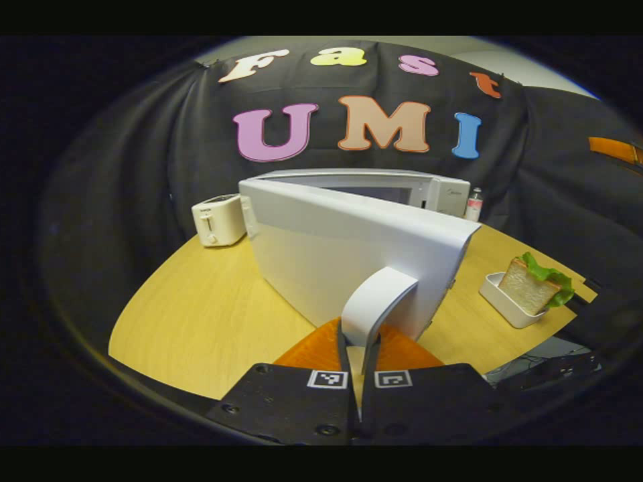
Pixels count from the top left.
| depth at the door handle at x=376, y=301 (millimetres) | 106 |
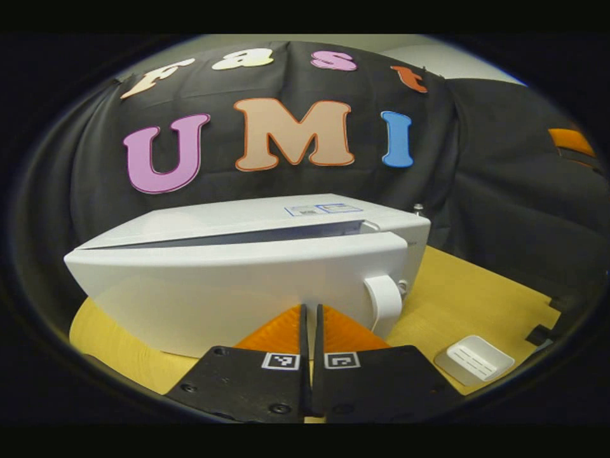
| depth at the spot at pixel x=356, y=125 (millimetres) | 560 |
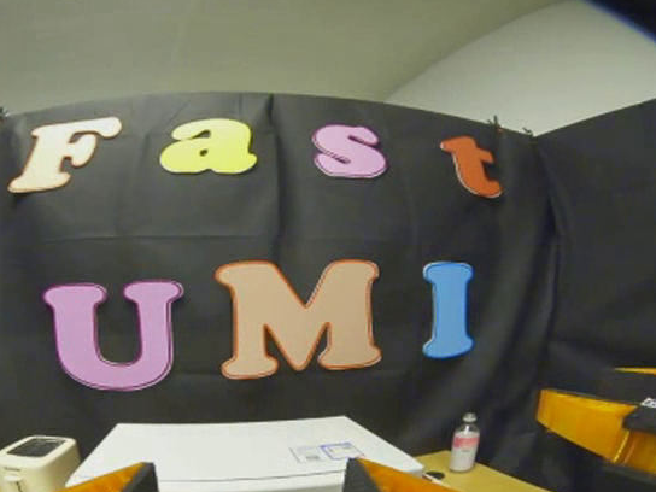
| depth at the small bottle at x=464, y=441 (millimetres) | 669 |
